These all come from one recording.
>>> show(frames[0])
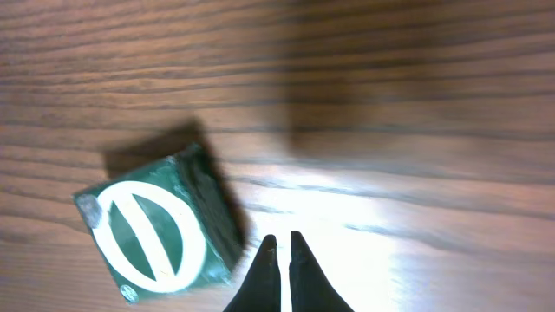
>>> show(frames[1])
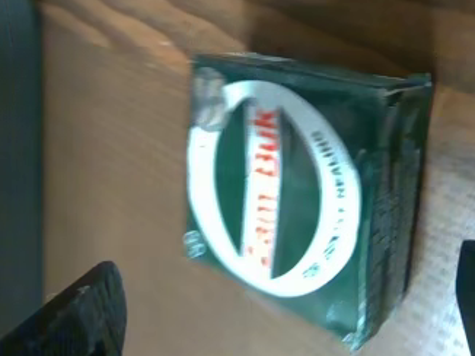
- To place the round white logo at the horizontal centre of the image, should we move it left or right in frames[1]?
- Left
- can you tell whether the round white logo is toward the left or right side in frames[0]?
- Left
